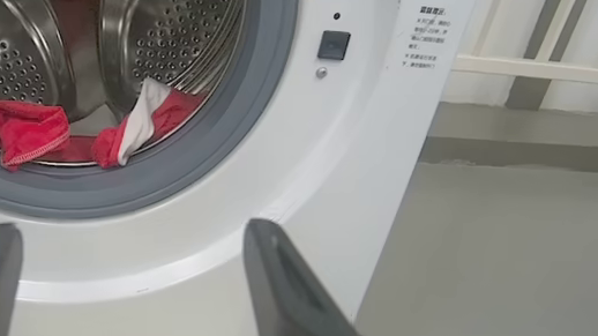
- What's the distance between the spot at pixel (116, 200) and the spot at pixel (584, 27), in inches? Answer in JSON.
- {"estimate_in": 65.7}
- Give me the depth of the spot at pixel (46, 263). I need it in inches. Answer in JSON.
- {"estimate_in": 18.6}
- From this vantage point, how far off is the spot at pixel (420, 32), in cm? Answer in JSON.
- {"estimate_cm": 47.5}
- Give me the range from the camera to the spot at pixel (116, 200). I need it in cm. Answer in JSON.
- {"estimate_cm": 46.9}
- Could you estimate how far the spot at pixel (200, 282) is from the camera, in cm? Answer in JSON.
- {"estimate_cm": 51.8}
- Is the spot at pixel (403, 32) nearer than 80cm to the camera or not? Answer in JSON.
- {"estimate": true}
